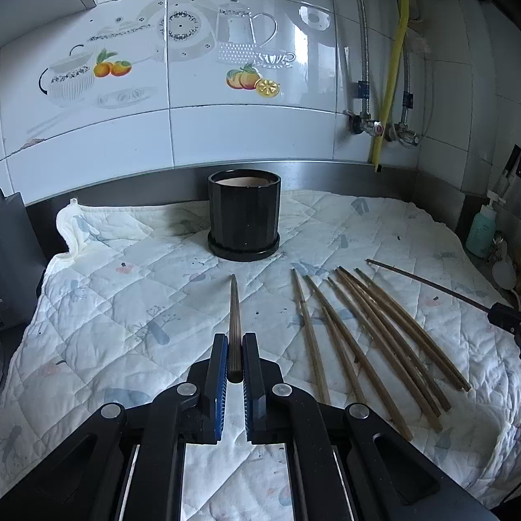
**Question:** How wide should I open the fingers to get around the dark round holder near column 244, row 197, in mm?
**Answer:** I'd say 96 mm.

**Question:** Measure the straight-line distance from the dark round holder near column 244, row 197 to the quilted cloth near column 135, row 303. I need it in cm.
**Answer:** Best guess: 18.9 cm.

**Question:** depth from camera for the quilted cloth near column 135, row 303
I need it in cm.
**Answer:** About 28.5 cm.

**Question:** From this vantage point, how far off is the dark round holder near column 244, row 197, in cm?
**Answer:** 30.6 cm.

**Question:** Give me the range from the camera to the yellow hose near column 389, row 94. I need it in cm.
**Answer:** It's roughly 36.2 cm from the lens.

